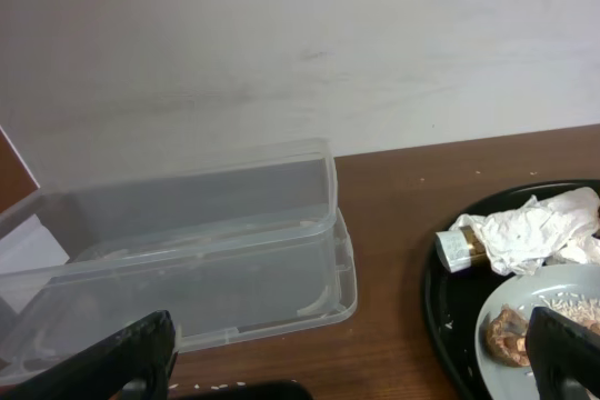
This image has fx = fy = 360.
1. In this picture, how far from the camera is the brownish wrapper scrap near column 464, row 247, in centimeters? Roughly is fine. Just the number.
33
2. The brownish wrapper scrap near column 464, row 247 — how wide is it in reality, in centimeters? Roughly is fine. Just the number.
4
